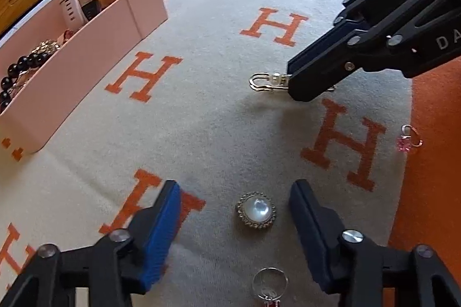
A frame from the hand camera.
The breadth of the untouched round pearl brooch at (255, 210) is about 0.021 meters.
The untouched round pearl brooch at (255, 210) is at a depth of 0.120 meters.
